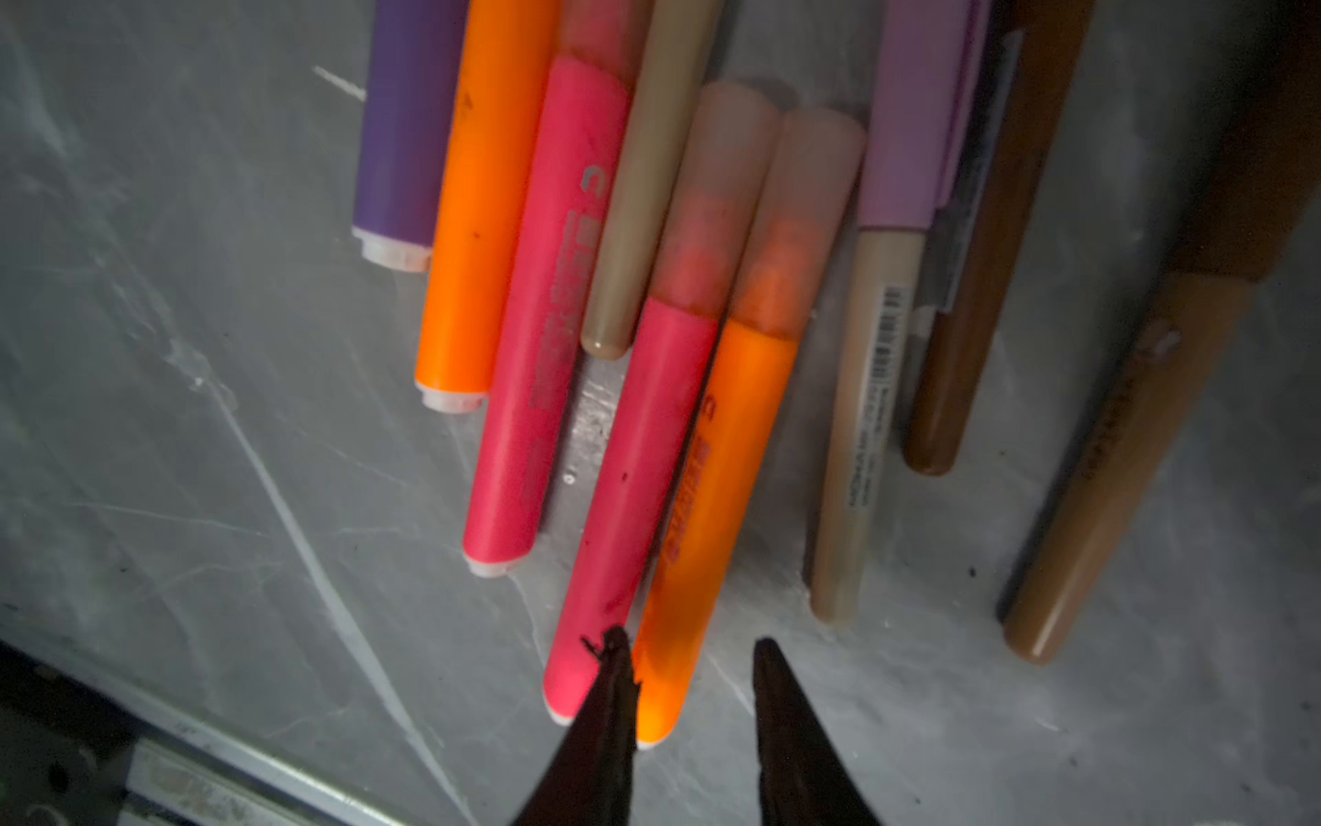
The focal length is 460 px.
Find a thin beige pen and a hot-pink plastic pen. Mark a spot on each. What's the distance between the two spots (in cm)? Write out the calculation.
Thin beige pen: at (858, 428), depth ≈ 9.1 cm
Hot-pink plastic pen: at (627, 466), depth ≈ 9.3 cm
Offset across the image ≈ 4.6 cm
Depth offset = 9.3 − 9.1 = 0.2 cm
Total distance = √(offset across the image² + depth offset²) = √(4.6² + 0.2²) = 4.6 cm
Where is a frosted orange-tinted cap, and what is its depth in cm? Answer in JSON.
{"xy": [799, 215], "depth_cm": 8.2}
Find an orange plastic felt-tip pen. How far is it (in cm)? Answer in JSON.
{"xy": [713, 500], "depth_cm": 9.3}
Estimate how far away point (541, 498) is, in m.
0.104
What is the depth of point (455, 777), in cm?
13.7
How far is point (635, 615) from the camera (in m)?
0.117
